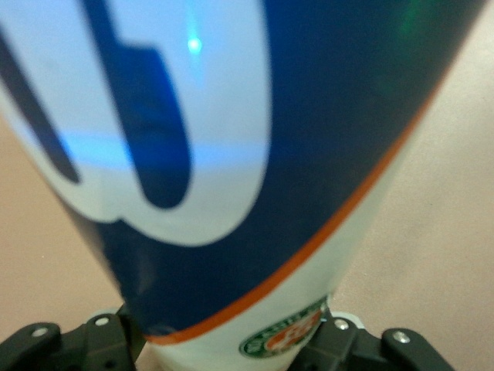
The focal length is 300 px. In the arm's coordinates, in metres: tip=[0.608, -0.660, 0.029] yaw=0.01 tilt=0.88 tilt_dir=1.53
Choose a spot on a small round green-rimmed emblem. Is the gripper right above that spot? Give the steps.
Small round green-rimmed emblem: at (285, 334)
Where the gripper would land: (230, 319)
Gap right in the picture: about 0.017 m
Gap up in the picture: about -0.043 m
Picture right, in the arm's axes = (cos(yaw), sin(yaw)) = (cos(0.01), sin(0.01)) = (1.000, 0.010)
Picture up, in the arm's axes = (-sin(yaw), cos(yaw)) = (-0.010, 1.000)
Move = gap right * picture right + gap up * picture up = 0.017 * (1.000, 0.010) + (-0.043) * (-0.010, 1.000) = (0.017, -0.043) m
Goal = tip + move = (0.608, -0.660) + (0.017, -0.043) = (0.625, -0.703) m
Length of the move = sqrt(0.017^2 + (-0.043)^2) = 0.046 m
Lined up (within 0.02 m)? 0.046 >= 0.02, so no
